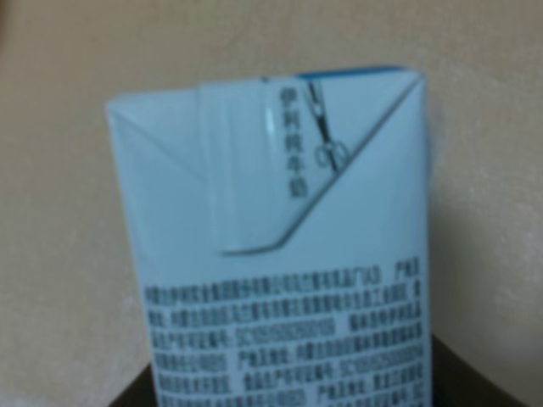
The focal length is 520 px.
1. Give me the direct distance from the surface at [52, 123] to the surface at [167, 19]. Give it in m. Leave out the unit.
0.049
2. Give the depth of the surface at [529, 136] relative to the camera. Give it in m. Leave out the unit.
0.175
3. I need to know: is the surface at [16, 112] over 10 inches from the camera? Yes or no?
No
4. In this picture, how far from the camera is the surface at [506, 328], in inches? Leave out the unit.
6.8
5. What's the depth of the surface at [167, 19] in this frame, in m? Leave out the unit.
0.167
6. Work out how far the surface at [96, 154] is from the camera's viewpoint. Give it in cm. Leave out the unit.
16.4
